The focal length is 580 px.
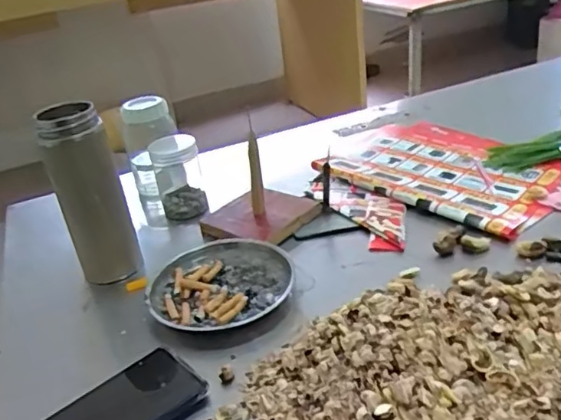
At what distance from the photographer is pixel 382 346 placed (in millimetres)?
436

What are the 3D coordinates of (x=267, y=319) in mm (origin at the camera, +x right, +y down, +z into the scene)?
(-12, 100, 526)

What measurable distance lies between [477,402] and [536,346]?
80 mm

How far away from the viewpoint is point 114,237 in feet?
2.13

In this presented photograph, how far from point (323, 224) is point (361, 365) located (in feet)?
0.87

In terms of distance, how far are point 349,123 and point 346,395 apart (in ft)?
2.06

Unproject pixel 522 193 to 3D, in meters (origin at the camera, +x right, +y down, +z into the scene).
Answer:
(0.288, -0.020, 0.688)

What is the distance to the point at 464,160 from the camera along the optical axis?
76.4 centimetres

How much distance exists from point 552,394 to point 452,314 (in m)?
0.10

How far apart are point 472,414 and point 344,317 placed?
0.13 meters

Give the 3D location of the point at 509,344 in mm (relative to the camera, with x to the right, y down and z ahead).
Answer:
(173, 101, 436)

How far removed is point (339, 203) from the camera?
0.71 m

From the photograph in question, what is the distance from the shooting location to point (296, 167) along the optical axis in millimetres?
994

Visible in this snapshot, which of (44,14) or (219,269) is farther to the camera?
(44,14)

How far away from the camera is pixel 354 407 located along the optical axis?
40.1 cm

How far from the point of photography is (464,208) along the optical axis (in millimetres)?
658

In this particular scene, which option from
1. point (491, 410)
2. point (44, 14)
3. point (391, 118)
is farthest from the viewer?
point (44, 14)

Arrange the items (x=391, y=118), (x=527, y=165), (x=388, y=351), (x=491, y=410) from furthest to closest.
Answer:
(x=391, y=118)
(x=527, y=165)
(x=388, y=351)
(x=491, y=410)

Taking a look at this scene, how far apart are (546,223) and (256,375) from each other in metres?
0.36

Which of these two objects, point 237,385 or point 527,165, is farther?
point 527,165

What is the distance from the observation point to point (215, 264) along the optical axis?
60.9 cm

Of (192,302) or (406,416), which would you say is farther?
(192,302)

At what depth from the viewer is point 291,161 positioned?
0.99 metres
